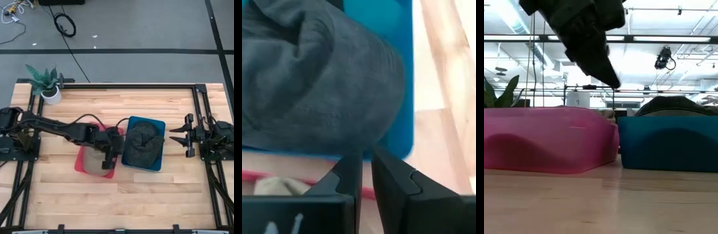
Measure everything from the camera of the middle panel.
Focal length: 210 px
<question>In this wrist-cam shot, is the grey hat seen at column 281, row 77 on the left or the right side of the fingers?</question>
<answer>left</answer>
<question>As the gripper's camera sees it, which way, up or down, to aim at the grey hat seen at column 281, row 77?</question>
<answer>up</answer>
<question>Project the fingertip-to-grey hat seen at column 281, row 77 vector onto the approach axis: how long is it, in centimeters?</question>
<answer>about 4.7cm</answer>
